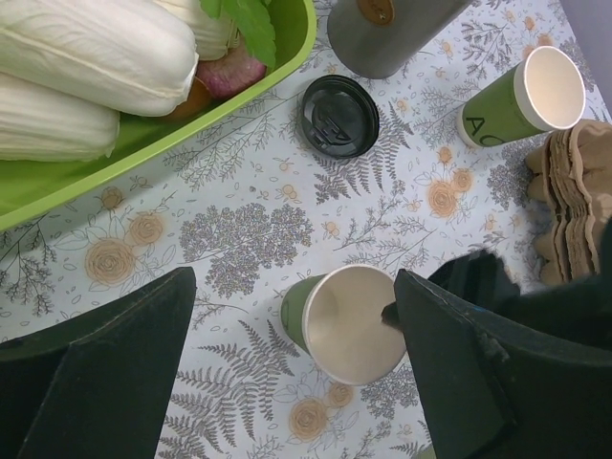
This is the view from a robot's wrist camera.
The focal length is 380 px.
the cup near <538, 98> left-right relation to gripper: Right
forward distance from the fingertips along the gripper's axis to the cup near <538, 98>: 27.0 cm
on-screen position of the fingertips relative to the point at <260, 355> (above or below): Above
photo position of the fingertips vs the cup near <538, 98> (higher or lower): Lower
